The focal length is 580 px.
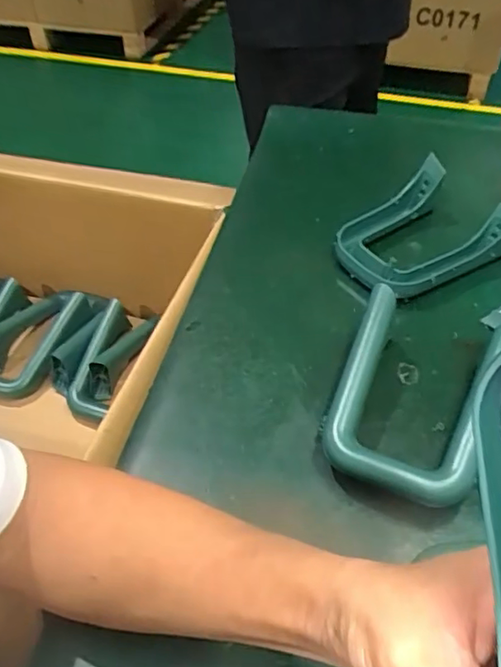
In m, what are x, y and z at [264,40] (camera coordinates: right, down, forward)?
(0.023, -0.473, 0.930)

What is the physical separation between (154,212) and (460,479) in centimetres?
44.8

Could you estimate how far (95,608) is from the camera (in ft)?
1.042

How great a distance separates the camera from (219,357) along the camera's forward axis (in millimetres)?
502

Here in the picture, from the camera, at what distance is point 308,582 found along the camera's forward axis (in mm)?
267

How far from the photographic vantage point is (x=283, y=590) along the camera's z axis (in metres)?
0.273

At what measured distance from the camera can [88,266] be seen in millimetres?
763

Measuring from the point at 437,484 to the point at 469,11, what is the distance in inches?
92.25

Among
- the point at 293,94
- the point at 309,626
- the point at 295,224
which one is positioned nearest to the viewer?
the point at 309,626

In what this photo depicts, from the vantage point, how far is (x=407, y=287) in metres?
0.532

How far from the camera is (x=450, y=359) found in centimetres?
49.2

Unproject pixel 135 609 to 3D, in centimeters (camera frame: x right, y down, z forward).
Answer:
(-5.9, 14.4, 30.7)

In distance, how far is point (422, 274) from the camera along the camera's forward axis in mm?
538

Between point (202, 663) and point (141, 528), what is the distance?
9.9 cm

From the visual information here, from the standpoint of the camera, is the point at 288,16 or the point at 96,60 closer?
the point at 288,16

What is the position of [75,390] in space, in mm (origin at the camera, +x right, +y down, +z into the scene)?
(-207, 68, 699)

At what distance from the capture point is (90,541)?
0.309 metres

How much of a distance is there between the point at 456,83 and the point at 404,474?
243.1 cm

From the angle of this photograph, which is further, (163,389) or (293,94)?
(293,94)

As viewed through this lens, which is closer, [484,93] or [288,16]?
[288,16]

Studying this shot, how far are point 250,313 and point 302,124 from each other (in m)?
0.388

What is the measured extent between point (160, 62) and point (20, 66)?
587 millimetres

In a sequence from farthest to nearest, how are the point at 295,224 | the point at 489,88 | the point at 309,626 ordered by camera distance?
1. the point at 489,88
2. the point at 295,224
3. the point at 309,626
